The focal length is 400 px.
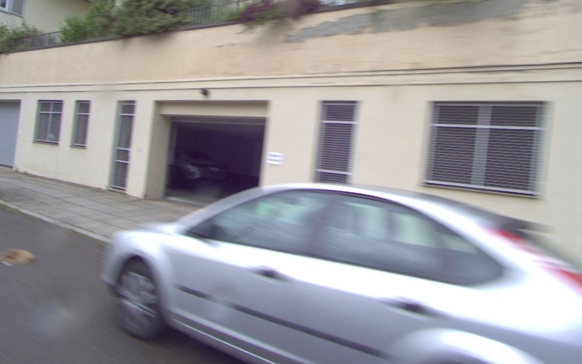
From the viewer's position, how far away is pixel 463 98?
252 inches

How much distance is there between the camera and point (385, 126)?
709 centimetres

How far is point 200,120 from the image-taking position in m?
10.4

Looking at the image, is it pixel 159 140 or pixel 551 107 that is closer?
pixel 551 107

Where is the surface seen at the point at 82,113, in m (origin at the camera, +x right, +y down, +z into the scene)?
(-6.61, -2.09, 12.80)

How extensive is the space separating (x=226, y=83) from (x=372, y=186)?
424 centimetres

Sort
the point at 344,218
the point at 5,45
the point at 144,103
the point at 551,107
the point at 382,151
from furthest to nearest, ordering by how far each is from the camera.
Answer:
the point at 5,45 > the point at 144,103 > the point at 382,151 > the point at 551,107 > the point at 344,218

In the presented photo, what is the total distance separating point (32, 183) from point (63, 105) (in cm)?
441

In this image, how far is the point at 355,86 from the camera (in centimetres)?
740

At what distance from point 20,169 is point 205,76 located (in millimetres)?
9079

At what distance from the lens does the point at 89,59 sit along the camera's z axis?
12.3m

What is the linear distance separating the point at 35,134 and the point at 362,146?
12156mm

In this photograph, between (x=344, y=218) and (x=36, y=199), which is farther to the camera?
(x=36, y=199)

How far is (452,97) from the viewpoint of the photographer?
21.3ft

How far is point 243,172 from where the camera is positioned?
20834 millimetres

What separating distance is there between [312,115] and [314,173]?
110cm

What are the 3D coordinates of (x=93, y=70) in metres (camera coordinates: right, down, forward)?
(-5.92, -3.22, 12.12)

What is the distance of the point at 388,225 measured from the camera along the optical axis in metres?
3.45

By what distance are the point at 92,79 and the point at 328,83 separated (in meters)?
8.13

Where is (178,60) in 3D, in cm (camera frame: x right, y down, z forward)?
(-286, -296, 1016)

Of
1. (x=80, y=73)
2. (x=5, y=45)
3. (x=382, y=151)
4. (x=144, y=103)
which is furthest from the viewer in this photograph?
(x=5, y=45)

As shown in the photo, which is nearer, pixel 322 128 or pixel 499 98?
pixel 499 98

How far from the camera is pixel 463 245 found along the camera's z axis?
2.23m
